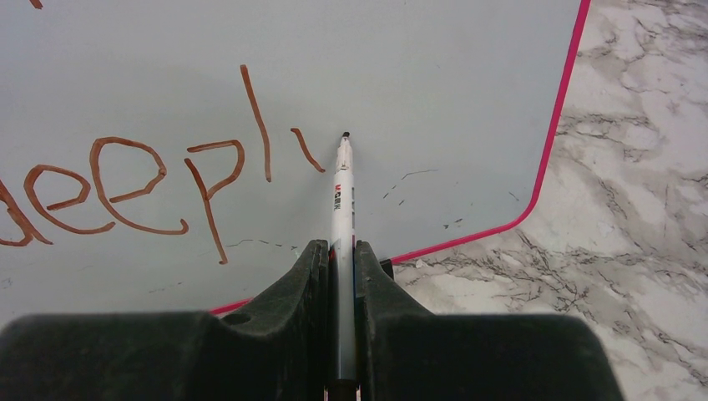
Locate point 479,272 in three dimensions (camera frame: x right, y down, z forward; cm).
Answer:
(10.2, 5.8, 29.8)

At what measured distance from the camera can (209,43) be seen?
5.74 inches

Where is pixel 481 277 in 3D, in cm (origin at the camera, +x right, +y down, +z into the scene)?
(10.3, 6.2, 29.7)

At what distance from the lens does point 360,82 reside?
169 millimetres

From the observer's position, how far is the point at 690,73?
39.3 cm

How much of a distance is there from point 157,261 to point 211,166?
7.2cm

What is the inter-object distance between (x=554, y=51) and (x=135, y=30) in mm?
192

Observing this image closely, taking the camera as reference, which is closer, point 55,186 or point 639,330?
point 55,186

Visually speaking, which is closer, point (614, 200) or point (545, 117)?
point (545, 117)

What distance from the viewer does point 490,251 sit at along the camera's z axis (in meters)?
0.30

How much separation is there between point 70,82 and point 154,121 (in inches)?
1.26

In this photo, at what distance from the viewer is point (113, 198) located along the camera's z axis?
177 mm

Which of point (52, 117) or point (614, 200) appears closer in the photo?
point (52, 117)

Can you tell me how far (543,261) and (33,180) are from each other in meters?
0.34

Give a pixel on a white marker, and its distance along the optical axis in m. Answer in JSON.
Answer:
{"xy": [342, 201], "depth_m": 0.156}

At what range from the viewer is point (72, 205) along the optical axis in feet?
0.57

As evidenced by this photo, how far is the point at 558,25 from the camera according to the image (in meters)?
0.17

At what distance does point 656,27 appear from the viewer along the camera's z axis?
40.8cm
